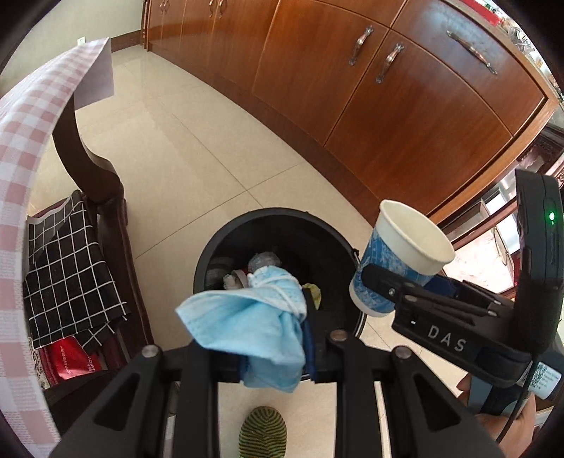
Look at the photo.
Comparing how far the spot at column 203, row 416 and the spot at column 386, row 145 are from the camera, the nearer is the spot at column 203, row 416.
Straight-line distance, the spot at column 173, row 292 to the spot at column 268, row 172: 0.466 meters.
The segment joining the spot at column 386, row 145 and the spot at column 136, row 136 has a length of 0.849 meters.
The spot at column 320, row 370 lies at a distance from the spot at column 302, row 216 of about 0.273 meters.
